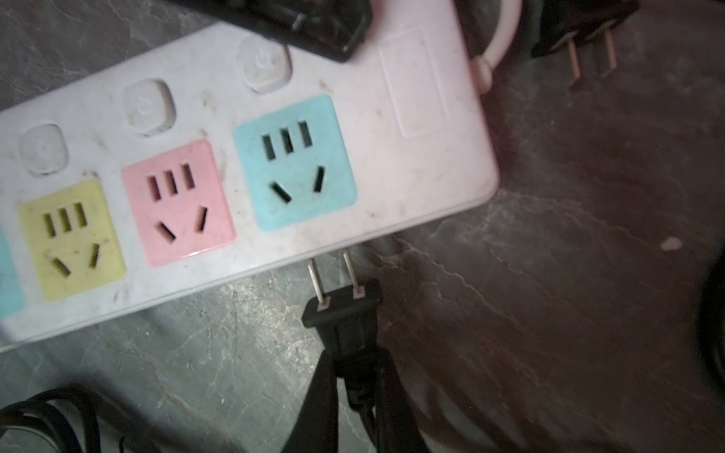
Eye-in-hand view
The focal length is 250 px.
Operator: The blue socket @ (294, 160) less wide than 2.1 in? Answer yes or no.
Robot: Yes.
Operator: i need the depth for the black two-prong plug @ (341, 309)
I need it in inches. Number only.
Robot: 3.3
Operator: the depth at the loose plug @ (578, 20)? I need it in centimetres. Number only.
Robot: 8.8
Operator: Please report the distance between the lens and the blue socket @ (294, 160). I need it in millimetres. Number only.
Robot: 80
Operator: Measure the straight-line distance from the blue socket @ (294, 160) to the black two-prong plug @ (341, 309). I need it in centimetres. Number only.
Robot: 4.7
